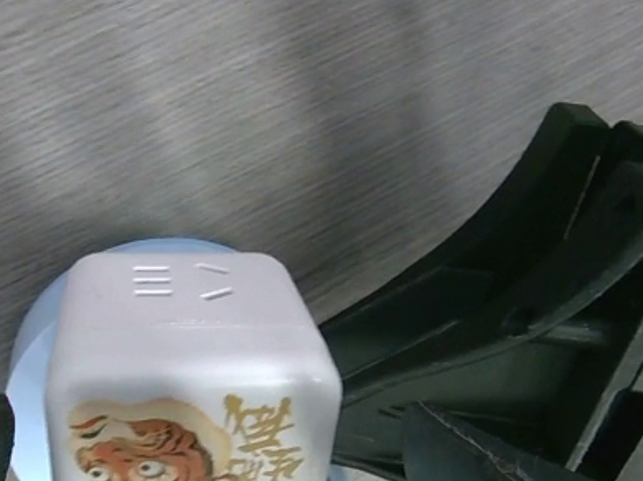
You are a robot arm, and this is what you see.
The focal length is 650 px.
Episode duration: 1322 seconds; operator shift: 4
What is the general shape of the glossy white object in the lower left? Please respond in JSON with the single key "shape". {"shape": "rounded cube"}
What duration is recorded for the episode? The recorded duration of the episode is 1322 seconds.
What lateral correction lines the TCP up with the cube at pixel [193, 409]? left 0.3 centimetres
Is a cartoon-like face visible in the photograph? Yes, a cartoon-like face is visible near the bottom of the photograph.
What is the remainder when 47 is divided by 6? The remainder is 5.
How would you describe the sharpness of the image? The image is somewhat soft and lacks fine detail.
